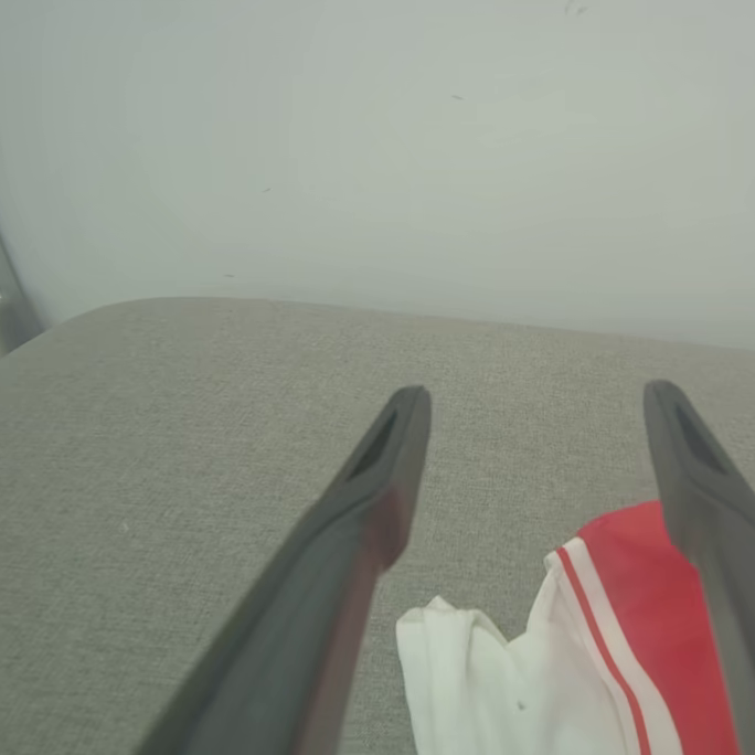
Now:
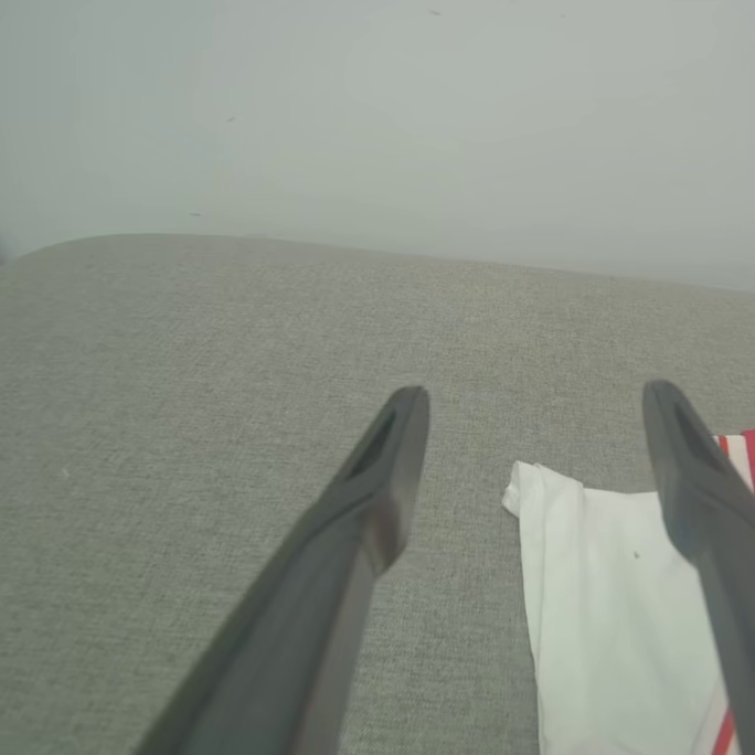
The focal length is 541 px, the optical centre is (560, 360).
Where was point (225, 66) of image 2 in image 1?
[265, 144]
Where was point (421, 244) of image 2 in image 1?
[440, 304]
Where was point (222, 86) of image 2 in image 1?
[261, 162]
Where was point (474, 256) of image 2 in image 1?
[489, 315]
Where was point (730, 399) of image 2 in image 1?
[731, 456]
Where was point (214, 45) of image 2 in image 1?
[256, 126]
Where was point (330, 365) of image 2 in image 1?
[362, 426]
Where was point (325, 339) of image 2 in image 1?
[357, 400]
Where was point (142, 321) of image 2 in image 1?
[191, 383]
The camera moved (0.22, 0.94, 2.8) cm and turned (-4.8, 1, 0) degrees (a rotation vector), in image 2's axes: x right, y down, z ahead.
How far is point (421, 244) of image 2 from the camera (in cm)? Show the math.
Same point in image 1: (440, 304)
Lens distortion: small
Corrected for the turn = (440, 304) rotated by (4.8, -1, 0) degrees = (428, 257)
Parallax in y = 257 - 244 = 13 px
Pixels from centre = 257 - 360 = -103 px
Depth = (focal length * move down - pixels from centre * move ahead) / parallax = (541 * 0.94 - (-103) * 2.8) / 13 = (508.54 - (-288.4)) / 13 = 796.94 / 13 = 61.3 cm
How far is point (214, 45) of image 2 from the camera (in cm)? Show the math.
Same point in image 1: (256, 126)
Lens distortion: too large to triangulate
Depth: about 50.4 cm
